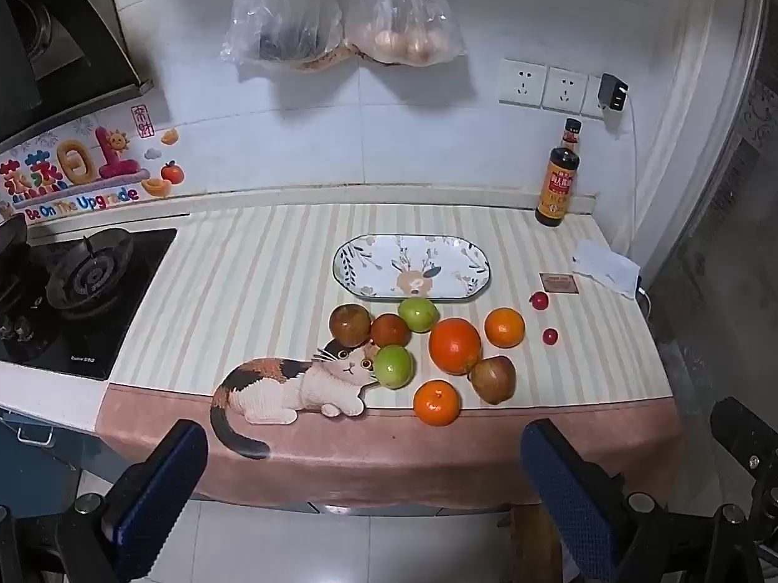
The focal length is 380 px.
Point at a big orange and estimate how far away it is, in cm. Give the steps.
Pixel: (454, 340)
Endpoints: (454, 318), (454, 374)
Size in the image = 374 - 318 = 56 px
Real size: about 8.0 cm
Distance from the camera = focal length * real size / size in the image = 380 * 8.0 / 56 = 54.3 cm
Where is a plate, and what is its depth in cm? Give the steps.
Pixel: (375, 267)
Endpoints: (332, 266), (489, 268)
Size in the image = sqrt((489 - 332)^2 + (268 - 266)^2) = 157 px
Real size: about 27.9 cm
Distance from the camera = focal length * real size / size in the image = 380 * 27.9 / 157 = 67.5 cm
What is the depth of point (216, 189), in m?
0.809
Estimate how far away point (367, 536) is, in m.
1.052
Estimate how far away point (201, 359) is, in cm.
58.4
